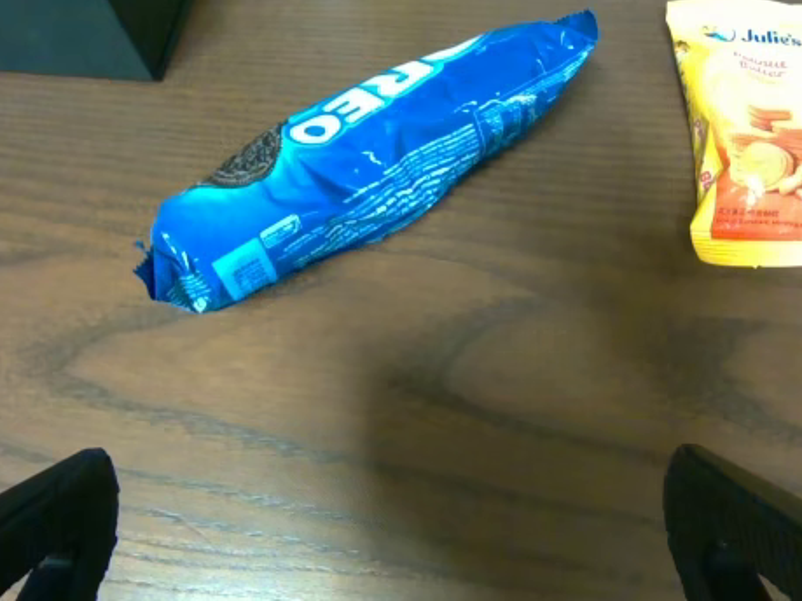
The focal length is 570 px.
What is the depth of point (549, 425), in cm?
19.1
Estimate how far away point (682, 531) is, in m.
0.09
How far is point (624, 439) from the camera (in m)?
0.19
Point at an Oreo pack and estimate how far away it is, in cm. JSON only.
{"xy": [373, 147], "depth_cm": 19.4}
